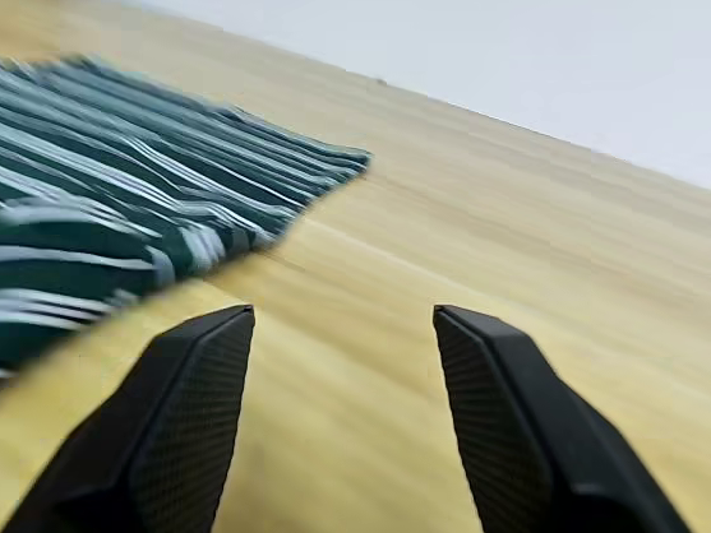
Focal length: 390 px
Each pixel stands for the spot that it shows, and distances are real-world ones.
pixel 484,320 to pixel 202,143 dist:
280 millimeters
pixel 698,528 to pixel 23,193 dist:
309 millimeters
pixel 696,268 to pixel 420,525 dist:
336 millimeters
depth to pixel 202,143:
298 millimeters
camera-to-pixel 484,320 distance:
83 millimeters
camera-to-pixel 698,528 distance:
122 millimeters
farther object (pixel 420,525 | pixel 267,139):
Pixel 267,139
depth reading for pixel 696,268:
315 millimeters
